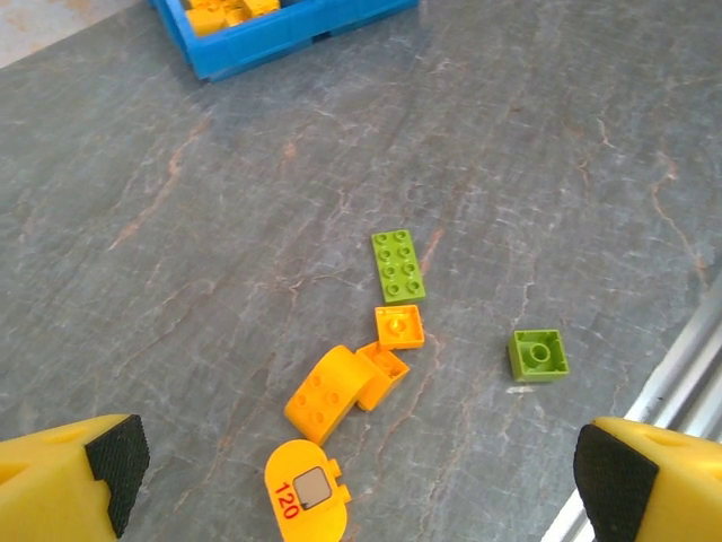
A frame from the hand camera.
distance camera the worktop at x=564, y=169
41.4 cm

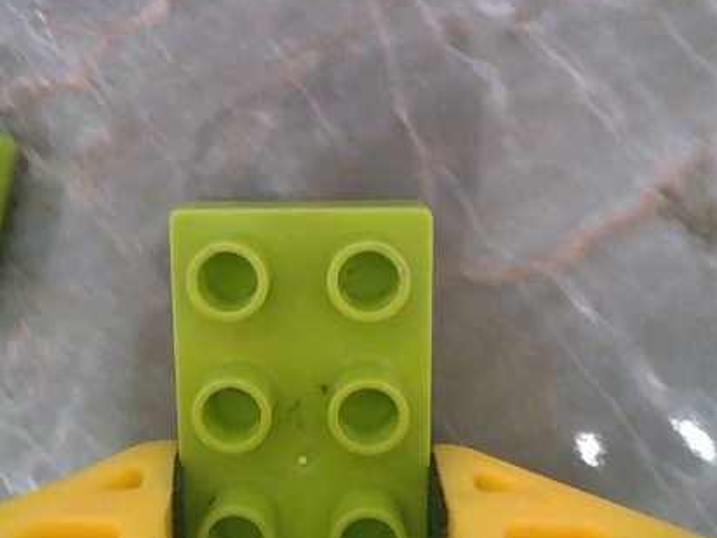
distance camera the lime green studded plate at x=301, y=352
8.3 cm

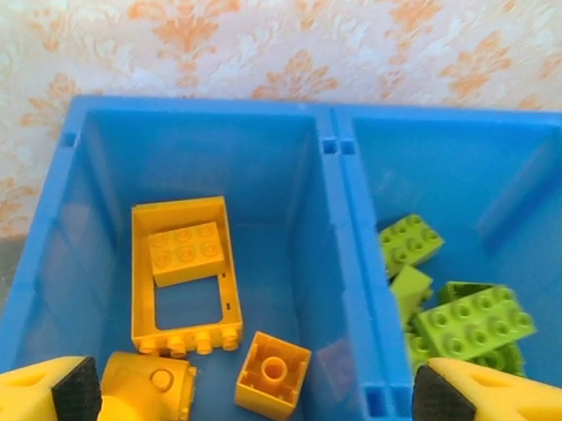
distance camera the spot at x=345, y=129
26.4 cm

